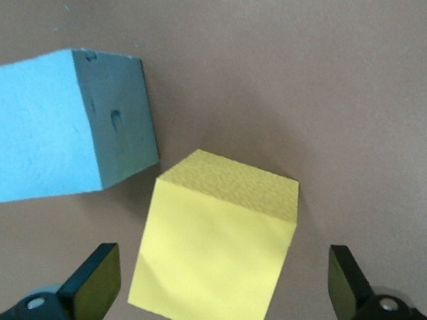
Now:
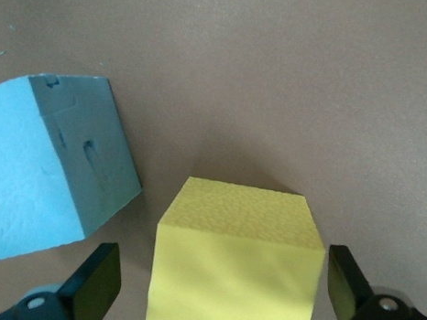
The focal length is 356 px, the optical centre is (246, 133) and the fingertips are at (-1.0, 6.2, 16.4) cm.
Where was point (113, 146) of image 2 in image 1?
[137, 118]
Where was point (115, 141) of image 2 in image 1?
[140, 114]
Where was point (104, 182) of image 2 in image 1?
[125, 147]
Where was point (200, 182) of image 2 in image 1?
[205, 155]
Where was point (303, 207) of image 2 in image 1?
[293, 189]
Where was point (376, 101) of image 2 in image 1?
[379, 104]
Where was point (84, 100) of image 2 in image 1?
[117, 75]
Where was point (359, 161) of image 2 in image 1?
[358, 158]
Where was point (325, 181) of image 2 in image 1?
[324, 173]
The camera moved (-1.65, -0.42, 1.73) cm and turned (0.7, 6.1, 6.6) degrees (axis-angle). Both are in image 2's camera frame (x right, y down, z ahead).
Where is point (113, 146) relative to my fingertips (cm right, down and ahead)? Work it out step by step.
Same point in image 1: (137, 118)
Lens distortion: small
Corrected for the turn = (137, 118) rotated by (-0.7, -6.1, -6.6) degrees = (93, 137)
Disparity in x = 93 − 113 = -20 px
Pixels from centre = 93 − 246 = -153 px
Depth = (focal length × move right − pixels from centre × move ahead) / disparity = (356 × (-1.65) − (-153) × 1.73) / (-20) = (-587.4 − (-264.69)) / (-20) = -322.71 / (-20) = 16.1 cm
Right of the camera = (x − centre x) × depth / focal length = (113 − 246) × 16.1 / 356 = -6.0 cm
Down from the camera = (y − centre y) × depth / focal length = (146 − 133) × 16.1 / 356 = 0.6 cm
From the fingertips = (right, down, depth) − fingertips = (-6.0, 0.6, 16.1) − (-1.0, 6.2, 16.4) = (-5.0, -5.6, -0.3) cm
Between the fingers? no
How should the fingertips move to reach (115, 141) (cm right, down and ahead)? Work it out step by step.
Same point in image 1: (140, 114)
Lens distortion: small
Corrected for the turn = (140, 114) rotated by (-0.7, -6.1, -6.6) degrees = (96, 133)
Disparity in x = 96 − 115 = -19 px
Pixels from centre = 96 − 246 = -150 px
Depth = (focal length × move right − pixels from centre × move ahead) / disparity = (356 × (-1.65) − (-150) × 1.73) / (-19) = (-587.4 − (-259.5)) / (-19) = -327.9 / (-19) = 17.3 cm
Right of the camera = (x − centre x) × depth / focal length = (115 − 246) × 17.3 / 356 = -6.4 cm
Down from the camera = (y − centre y) × depth / focal length = (141 − 133) × 17.3 / 356 = 0.4 cm
From the fingertips = (right, down, depth) − fingertips = (-6.4, 0.4, 17.3) − (-1.0, 6.2, 16.4) = (-5.4, -5.8, 0.9) cm
Between the fingers? no
